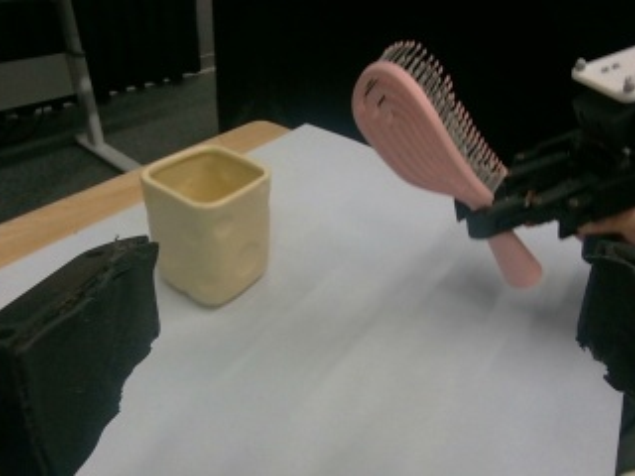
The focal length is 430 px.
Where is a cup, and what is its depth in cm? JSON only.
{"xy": [205, 183], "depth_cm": 39.4}
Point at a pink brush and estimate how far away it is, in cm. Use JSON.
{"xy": [419, 131], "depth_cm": 25.8}
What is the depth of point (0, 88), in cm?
147.0
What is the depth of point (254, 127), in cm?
72.2
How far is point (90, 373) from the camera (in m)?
0.068
